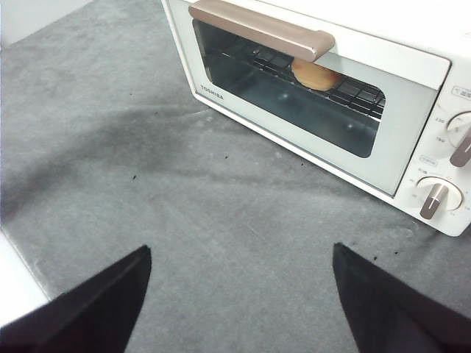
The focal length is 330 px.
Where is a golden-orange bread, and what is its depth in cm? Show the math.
Location: (311, 75)
Opposite edges: (291, 67), (335, 84)
Size in the image = √((335 - 291)² + (84 - 67)²) = 47 px
Actual size ≈ 5.1 cm
Depth = focal length · actual size / size in the image = 330 · 5.1 / 47 = 35.8 cm
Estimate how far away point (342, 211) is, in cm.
38.0
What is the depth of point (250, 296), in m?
0.34
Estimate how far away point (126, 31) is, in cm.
68.5
